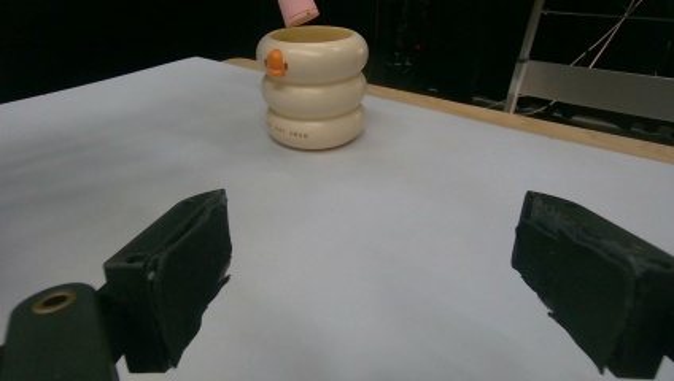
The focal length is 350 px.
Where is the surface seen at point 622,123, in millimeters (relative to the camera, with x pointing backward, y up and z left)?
(-1698, 332, -1415)

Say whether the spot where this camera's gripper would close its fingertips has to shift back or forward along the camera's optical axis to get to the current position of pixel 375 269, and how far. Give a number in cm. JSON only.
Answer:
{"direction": "forward", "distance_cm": 10.1}

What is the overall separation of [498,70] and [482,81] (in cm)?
11.0

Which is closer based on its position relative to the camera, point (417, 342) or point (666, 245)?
point (417, 342)

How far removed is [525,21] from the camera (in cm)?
157.1

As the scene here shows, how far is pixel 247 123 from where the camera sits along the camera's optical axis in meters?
0.395

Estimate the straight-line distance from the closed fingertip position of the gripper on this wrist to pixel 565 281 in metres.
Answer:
0.057

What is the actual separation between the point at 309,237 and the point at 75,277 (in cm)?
14.5

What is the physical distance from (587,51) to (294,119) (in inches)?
68.31

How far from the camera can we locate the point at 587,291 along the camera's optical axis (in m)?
0.071

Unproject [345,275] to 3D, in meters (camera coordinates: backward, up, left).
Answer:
(-0.210, -0.052, -0.006)

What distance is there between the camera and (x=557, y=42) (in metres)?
1.560

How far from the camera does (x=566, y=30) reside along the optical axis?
1532 mm

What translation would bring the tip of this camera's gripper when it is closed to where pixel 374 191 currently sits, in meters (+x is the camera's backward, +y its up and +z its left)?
(-0.169, 0.006, -0.022)

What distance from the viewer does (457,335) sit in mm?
176

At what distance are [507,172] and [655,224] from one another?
0.105m

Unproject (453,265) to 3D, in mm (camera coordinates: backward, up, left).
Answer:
(-215, -47, -73)

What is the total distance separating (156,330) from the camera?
62 millimetres

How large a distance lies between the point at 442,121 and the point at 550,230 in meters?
0.333

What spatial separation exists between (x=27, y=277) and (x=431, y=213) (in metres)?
0.267

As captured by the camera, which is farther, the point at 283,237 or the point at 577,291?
the point at 283,237

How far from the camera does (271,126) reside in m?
0.342

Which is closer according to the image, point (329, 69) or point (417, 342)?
point (417, 342)

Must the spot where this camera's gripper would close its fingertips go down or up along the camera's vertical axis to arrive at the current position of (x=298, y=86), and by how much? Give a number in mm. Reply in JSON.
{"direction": "up", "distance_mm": 96}

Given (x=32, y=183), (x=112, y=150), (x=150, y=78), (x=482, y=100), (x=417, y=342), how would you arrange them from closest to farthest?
(x=417, y=342) → (x=32, y=183) → (x=112, y=150) → (x=150, y=78) → (x=482, y=100)

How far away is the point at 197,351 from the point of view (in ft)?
0.560

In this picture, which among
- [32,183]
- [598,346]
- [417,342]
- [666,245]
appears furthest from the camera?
[32,183]
